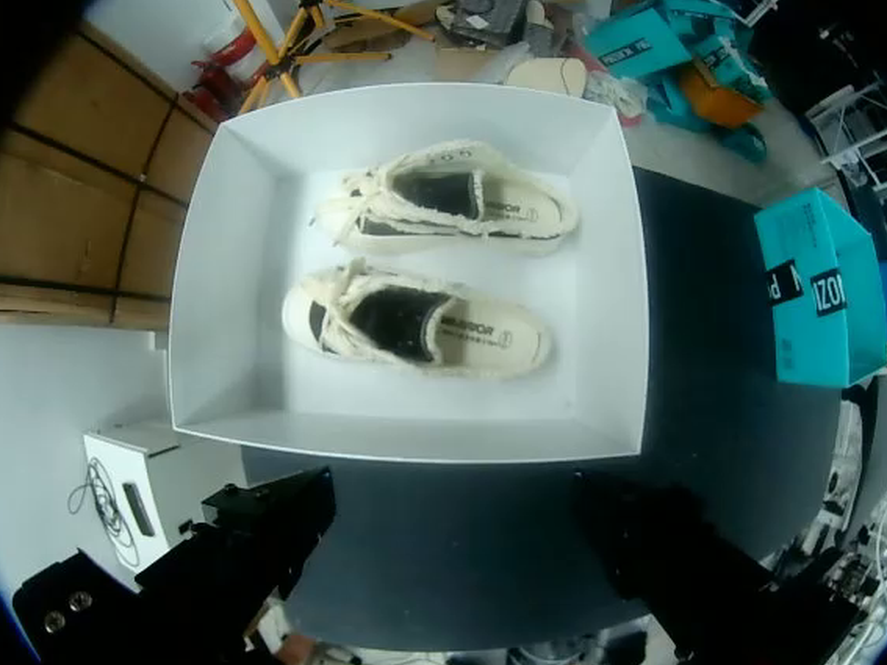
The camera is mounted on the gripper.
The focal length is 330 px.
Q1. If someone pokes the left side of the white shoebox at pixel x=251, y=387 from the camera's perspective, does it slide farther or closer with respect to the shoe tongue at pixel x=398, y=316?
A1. closer

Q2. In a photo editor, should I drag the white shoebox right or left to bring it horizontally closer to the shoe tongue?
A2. right

